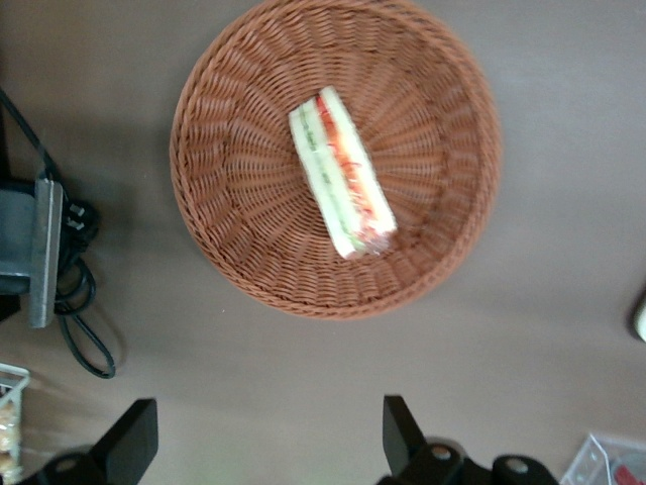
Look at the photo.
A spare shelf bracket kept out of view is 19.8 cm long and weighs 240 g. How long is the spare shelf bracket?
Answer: The spare shelf bracket is 19.8 cm long.
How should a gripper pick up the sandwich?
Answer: Gently, without squashing it
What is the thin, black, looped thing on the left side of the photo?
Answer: It is a black cable.
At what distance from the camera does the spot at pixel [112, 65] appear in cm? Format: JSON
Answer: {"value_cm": 37.5}
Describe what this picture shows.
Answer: A wrapped sandwich lies in a round brown wicker basket on a grey surface, with black gripper fingers at the bottom edge, a black cable on the left and parts of containers in the lower corners.
